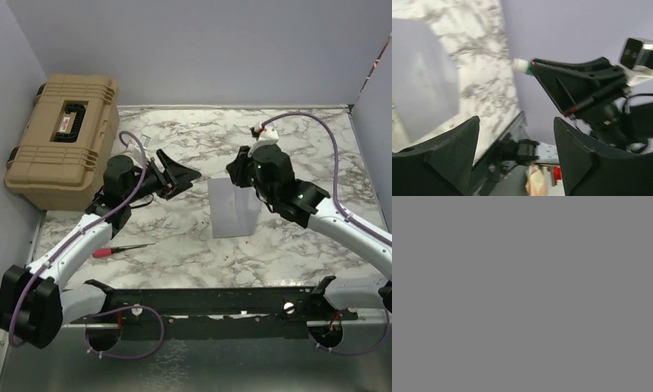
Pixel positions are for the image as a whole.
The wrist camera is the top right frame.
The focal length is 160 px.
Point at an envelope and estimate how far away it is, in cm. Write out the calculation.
Pixel: (420, 77)
Edge pixels: (425, 24), (425, 134)
Size in the image = 134 - 24 = 110 px
True size ≈ 23.7 cm
Depth = focal length * true size / size in the image = 160 * 23.7 / 110 = 34.5 cm
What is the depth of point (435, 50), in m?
0.363
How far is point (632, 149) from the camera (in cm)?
28.4
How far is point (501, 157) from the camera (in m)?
0.593
